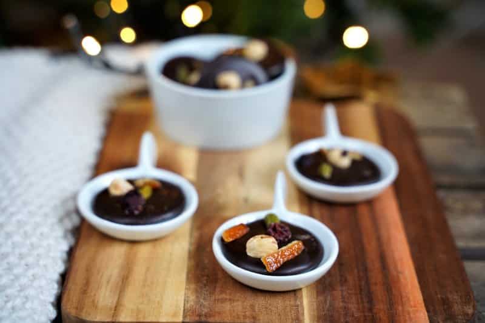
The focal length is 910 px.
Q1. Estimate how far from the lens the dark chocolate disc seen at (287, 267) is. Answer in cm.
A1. around 40.7 centimetres

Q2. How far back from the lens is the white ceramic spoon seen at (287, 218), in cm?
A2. around 44.6 centimetres

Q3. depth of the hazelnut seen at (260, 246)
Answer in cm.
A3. around 41.1 centimetres

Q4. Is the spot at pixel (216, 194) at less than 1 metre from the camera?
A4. yes

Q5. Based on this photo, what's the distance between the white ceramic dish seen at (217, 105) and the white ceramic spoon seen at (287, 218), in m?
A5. around 0.091 metres

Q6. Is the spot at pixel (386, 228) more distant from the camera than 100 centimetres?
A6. no

